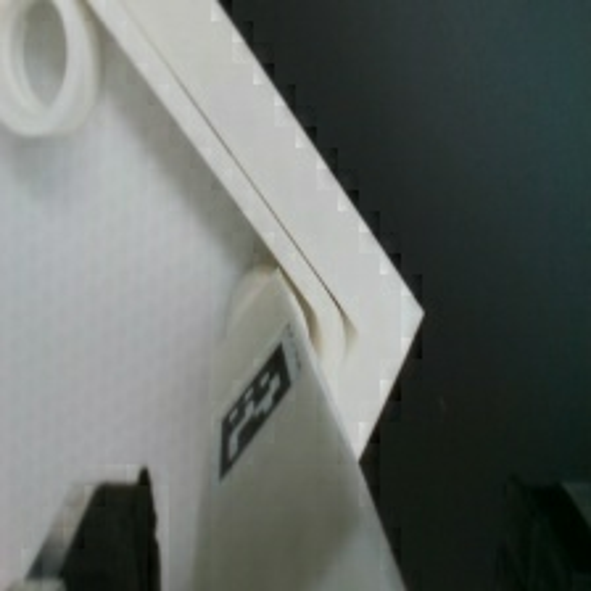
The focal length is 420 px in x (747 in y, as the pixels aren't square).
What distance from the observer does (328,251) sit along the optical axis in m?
0.162

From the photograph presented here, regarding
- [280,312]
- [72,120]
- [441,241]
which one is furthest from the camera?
[441,241]

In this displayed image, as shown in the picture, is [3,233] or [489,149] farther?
[489,149]

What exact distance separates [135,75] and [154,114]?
0.035 feet

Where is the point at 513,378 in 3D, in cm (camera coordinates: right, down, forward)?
(10.9, 2.5, 21.5)

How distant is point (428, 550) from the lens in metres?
0.218

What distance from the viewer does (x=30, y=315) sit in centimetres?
17.2

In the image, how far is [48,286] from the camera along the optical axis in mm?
172

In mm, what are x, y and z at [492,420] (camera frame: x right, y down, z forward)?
(99, 38, 216)

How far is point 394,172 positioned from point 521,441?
108 mm

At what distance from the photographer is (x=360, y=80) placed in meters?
0.184

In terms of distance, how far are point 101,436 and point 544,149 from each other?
0.219 m

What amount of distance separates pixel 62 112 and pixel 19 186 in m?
0.038

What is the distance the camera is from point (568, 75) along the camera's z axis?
20.0cm

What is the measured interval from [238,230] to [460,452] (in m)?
0.130

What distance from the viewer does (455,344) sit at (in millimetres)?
207

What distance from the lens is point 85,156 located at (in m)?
0.169

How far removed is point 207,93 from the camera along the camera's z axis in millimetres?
148

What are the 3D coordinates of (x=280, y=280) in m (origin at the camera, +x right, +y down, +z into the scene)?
(-0.007, -0.002, 0.157)

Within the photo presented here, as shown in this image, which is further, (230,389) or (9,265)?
(9,265)

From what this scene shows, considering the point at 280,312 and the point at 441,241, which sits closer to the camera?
the point at 280,312

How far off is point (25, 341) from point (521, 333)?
0.752 feet

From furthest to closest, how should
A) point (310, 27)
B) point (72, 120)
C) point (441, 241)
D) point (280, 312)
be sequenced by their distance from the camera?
point (441, 241) → point (310, 27) → point (72, 120) → point (280, 312)
